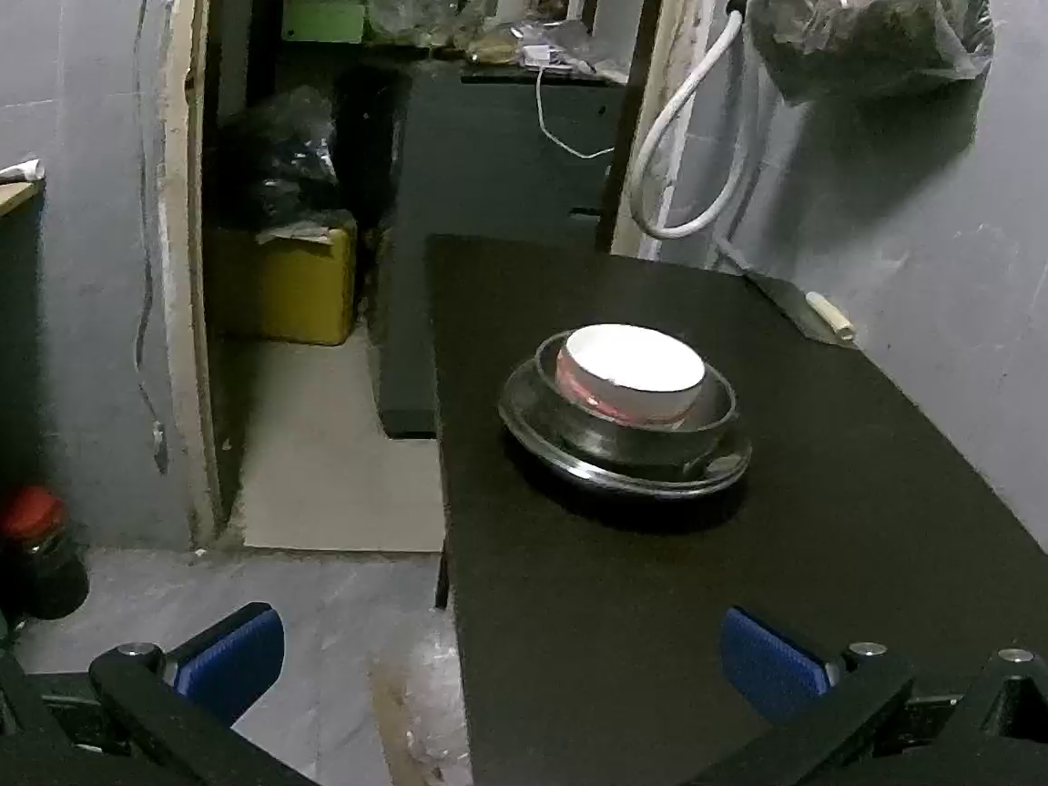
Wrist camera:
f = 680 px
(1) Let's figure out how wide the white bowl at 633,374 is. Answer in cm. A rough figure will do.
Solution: 8 cm
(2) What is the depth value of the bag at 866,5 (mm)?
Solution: 470 mm
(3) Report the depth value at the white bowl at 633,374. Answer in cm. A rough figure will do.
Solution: 39 cm
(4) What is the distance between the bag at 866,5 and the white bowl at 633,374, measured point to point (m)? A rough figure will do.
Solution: 0.46 m
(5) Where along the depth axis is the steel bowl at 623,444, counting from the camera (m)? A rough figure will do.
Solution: 0.38 m
